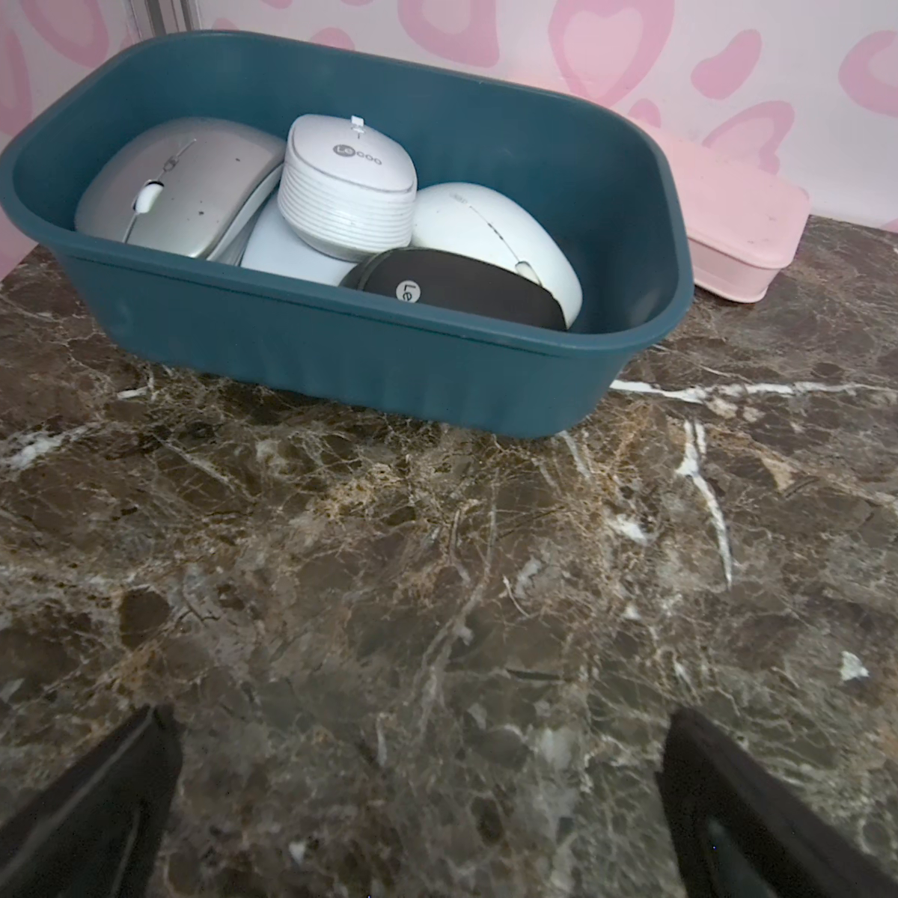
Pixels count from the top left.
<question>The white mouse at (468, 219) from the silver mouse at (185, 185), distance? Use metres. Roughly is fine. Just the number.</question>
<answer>0.12</answer>
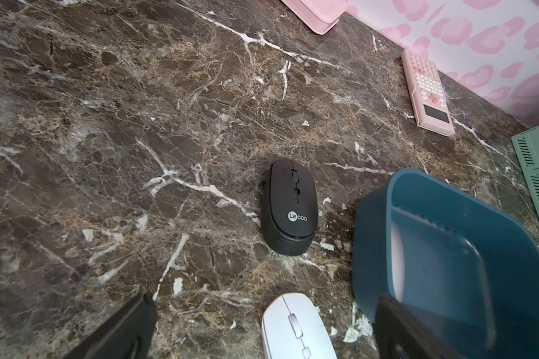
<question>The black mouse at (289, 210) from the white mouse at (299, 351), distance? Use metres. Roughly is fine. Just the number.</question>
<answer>0.11</answer>
